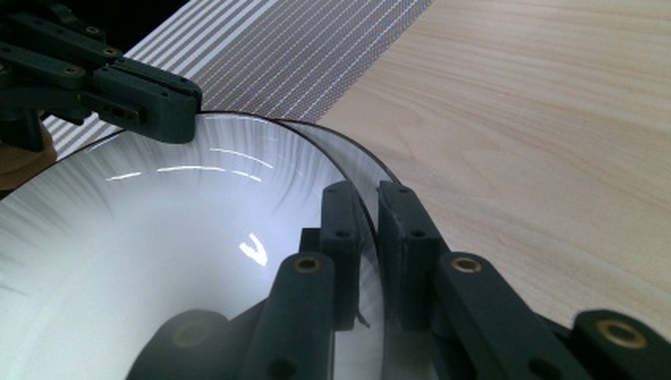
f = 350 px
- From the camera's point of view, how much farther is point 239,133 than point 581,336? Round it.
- 0.10 meters
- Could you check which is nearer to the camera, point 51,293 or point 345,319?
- point 345,319
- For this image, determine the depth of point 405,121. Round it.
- 0.18 meters
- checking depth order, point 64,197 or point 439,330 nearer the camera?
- point 439,330
